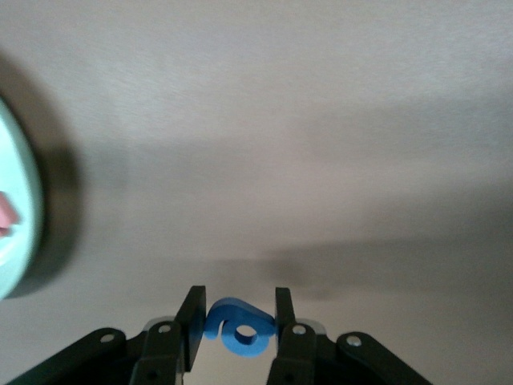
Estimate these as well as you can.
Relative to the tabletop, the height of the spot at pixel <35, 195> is 0.027 meters.
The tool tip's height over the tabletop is 0.048 meters.
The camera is 0.187 meters above the tabletop.
